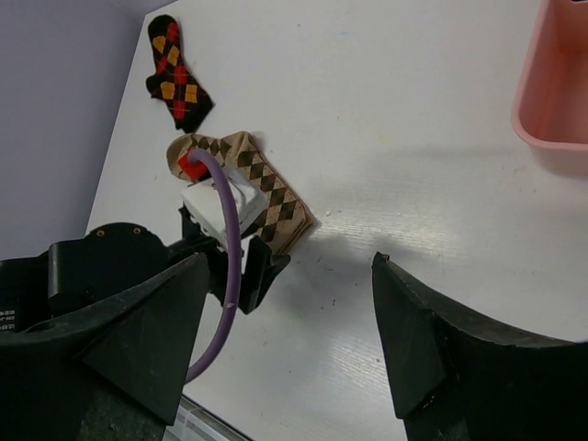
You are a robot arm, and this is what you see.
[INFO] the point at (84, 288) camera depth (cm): 21.2
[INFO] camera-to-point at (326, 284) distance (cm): 40.9
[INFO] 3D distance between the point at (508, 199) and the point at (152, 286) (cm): 31.6
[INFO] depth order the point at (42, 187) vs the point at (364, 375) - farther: point at (42, 187)
